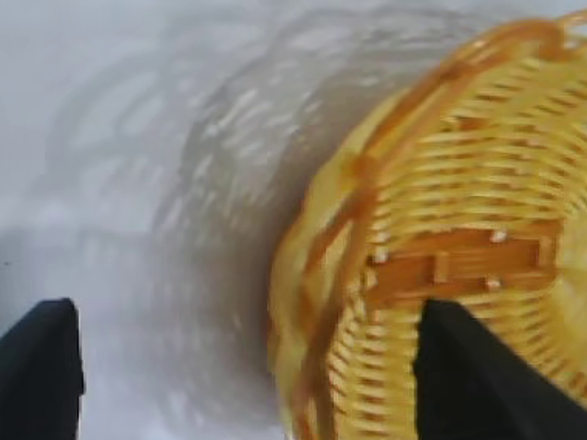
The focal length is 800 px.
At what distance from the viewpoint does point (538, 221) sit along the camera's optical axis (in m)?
0.21

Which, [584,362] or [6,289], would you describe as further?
[584,362]

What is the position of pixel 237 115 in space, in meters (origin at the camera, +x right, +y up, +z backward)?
(-0.013, 0.024, -0.178)

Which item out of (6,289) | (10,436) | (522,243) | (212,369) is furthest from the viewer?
(522,243)

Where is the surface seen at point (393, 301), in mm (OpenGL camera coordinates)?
(24, -19, -194)

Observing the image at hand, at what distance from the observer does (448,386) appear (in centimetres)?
11.2

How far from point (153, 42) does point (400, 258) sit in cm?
7.8

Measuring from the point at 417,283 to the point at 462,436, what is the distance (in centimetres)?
9.2

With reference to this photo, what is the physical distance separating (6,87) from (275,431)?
109mm

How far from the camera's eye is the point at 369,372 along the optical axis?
0.626ft

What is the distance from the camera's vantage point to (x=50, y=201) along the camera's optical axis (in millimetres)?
151

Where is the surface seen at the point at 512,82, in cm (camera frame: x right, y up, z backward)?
(5.2, 3.3, -19.3)

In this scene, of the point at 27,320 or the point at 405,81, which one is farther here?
the point at 405,81

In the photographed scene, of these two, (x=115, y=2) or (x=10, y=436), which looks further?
(x=115, y=2)

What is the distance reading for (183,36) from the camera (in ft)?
0.54

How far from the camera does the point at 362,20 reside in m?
0.20

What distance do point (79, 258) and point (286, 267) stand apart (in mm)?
45

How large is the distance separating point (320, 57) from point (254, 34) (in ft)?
0.07

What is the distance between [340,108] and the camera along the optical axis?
0.654 feet

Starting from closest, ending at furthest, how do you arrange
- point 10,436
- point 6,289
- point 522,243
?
point 10,436 → point 6,289 → point 522,243

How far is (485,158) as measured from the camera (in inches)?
7.90

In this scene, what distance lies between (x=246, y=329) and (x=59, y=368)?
83 millimetres

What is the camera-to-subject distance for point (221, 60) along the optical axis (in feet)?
0.57
